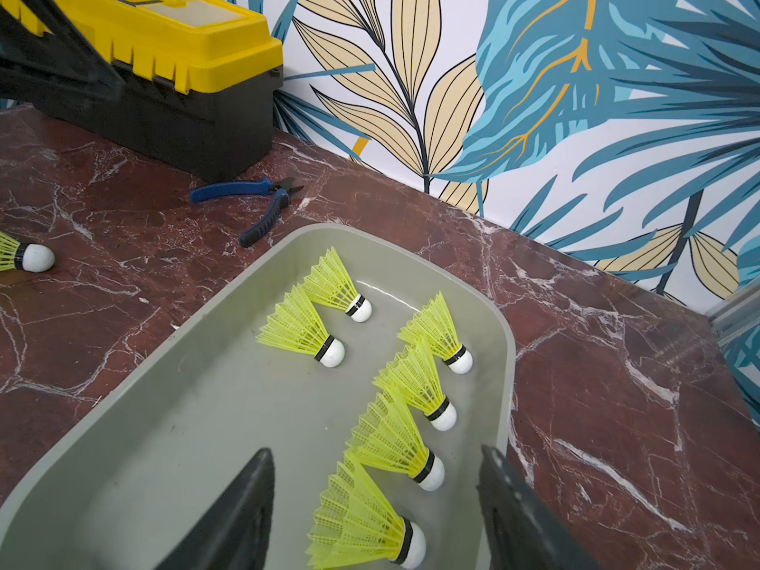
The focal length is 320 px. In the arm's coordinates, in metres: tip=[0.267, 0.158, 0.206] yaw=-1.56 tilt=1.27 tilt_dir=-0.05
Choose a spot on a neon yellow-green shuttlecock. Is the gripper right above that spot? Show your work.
Neon yellow-green shuttlecock: pixel (293, 329)
Going straight down, the gripper lands at: (322, 559)
Error right in the picture: about -0.049 m
Error up in the picture: about 0.152 m
Picture right, in the arm's axes = (cos(yaw), sin(yaw)) = (cos(-1.56), sin(-1.56)) = (0.011, -1.000)
Picture up, in the arm's axes = (-sin(yaw), cos(yaw)) = (1.000, 0.011)
Move = error right * picture right + error up * picture up = -0.049 * (0.011, -1.000) + 0.152 * (1.000, 0.011) = (0.151, 0.051) m
Goal = tip + move = (0.267, 0.158) + (0.151, 0.051) = (0.418, 0.209) m
Distance to move = sqrt(0.151^2 + 0.051^2) = 0.159 m
Lined up (within 0.02 m)? 0.159 >= 0.02, so no
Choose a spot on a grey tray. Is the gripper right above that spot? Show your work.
Grey tray: pixel (220, 396)
Going straight down, the gripper lands at: (322, 559)
Error right in the picture: about -0.102 m
Error up in the picture: about 0.102 m
Picture right, in the arm's axes = (cos(yaw), sin(yaw)) = (cos(-1.56), sin(-1.56)) = (0.011, -1.000)
Picture up, in the arm's axes = (-sin(yaw), cos(yaw)) = (1.000, 0.011)
Move = error right * picture right + error up * picture up = -0.102 * (0.011, -1.000) + 0.102 * (1.000, 0.011) = (0.101, 0.103) m
Goal = tip + move = (0.267, 0.158) + (0.101, 0.103) = (0.368, 0.261) m
Distance to move = sqrt(0.101^2 + 0.103^2) = 0.144 m
Lined up (within 0.02 m)? 0.144 >= 0.02, so no
